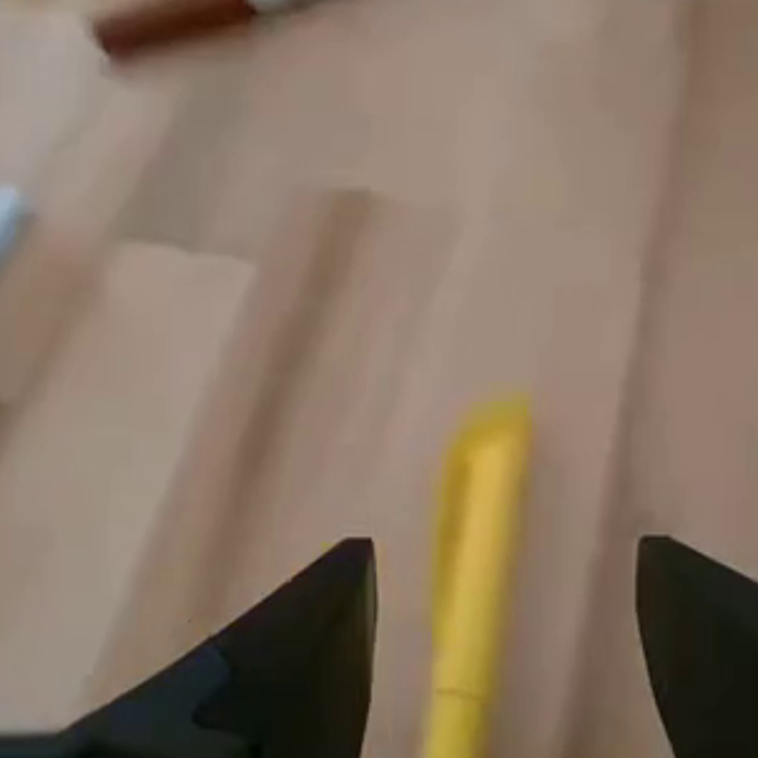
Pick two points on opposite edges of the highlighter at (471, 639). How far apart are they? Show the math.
Physical span ≈ 1.3 cm
Edges: (433, 635), (501, 643)
Apparent span = √((501 − 433)² + (643 − 635)²) = 68 px
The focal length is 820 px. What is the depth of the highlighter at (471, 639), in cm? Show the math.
Distance from the camera = focal length × physical span ÷ apparent span = 820 × 1.3 ÷ 68 = 15.7 cm
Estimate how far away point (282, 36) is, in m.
0.238
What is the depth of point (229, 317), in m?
0.197
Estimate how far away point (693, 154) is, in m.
0.206
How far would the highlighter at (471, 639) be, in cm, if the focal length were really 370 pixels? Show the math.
Distance from the camera = focal length × physical span ÷ apparent span = 370 × 1.3 ÷ 68 = 7.1 cm
